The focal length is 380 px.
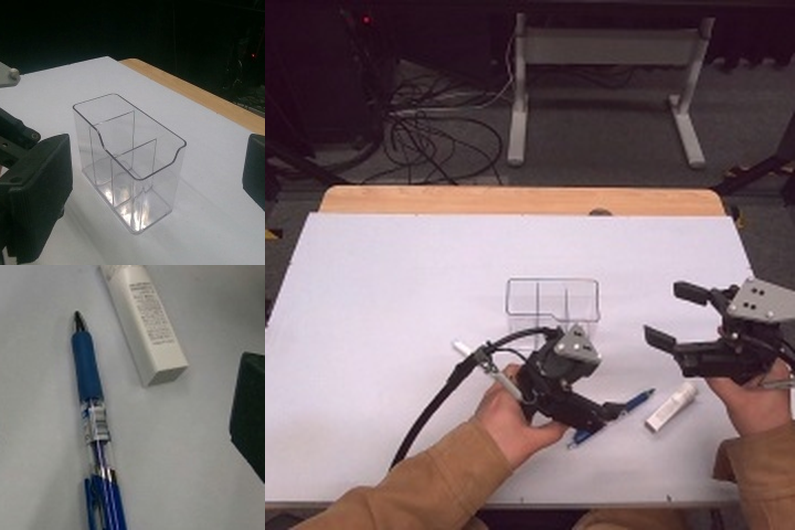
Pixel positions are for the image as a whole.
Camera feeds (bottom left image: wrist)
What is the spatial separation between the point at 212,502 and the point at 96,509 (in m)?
0.056

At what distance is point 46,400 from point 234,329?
123 millimetres

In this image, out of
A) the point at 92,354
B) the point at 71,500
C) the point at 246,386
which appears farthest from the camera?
the point at 92,354

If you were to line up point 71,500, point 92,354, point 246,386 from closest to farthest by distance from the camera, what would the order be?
point 246,386
point 71,500
point 92,354

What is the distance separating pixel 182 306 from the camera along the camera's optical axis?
9.27 inches

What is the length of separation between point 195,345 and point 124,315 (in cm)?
4.6

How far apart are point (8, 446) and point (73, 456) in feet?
0.099

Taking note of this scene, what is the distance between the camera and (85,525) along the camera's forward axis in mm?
162

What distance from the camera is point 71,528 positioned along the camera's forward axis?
16.0 centimetres

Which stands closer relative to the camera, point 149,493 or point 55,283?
point 149,493

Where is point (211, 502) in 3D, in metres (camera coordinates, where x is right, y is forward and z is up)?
(0.036, 0.184, -0.049)

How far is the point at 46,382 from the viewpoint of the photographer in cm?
18.7

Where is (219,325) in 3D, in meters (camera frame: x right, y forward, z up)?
(0.051, 0.237, 0.043)

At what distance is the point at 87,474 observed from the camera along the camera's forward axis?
17.3 cm

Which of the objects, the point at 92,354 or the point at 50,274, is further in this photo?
the point at 50,274

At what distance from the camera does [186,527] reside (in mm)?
175

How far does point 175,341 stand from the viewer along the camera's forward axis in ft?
0.642

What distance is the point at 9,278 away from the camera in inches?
8.29

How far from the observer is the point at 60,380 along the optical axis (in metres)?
0.190

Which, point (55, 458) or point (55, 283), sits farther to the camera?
point (55, 283)

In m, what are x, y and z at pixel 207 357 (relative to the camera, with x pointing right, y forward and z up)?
(0.041, 0.223, 0.022)

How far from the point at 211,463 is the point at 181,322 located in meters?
0.085

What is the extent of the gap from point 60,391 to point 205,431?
0.076m
